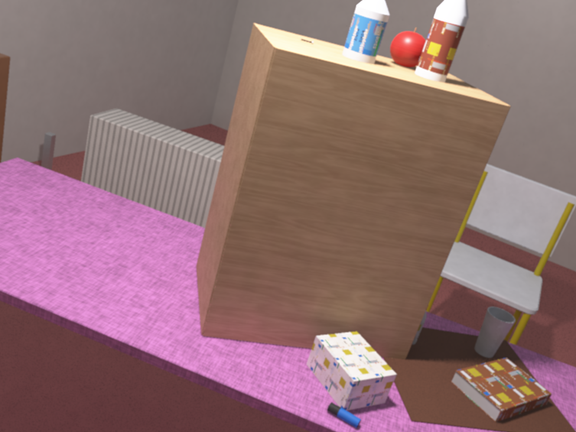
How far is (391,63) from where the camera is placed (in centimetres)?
131.7

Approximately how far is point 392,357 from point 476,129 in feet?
1.820

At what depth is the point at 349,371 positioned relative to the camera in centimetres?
117.7

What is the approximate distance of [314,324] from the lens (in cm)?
131.7

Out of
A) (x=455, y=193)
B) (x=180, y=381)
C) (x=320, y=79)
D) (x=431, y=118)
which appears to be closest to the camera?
(x=320, y=79)

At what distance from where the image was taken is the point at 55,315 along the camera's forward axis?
122.4 cm

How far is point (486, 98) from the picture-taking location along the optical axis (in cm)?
119.2

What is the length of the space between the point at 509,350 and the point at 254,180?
0.879 meters

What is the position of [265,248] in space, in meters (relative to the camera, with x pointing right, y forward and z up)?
(-0.045, 1.216, -0.066)

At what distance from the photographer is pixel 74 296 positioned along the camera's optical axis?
129.1cm

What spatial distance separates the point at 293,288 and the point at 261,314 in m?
0.089

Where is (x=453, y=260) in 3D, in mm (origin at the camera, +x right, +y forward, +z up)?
(715, 2615, -192)

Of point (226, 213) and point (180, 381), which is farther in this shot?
point (180, 381)

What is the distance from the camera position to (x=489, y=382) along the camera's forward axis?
135.2cm

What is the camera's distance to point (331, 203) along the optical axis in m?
1.198

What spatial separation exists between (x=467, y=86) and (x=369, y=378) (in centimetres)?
64.5

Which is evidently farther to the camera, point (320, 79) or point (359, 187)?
point (359, 187)
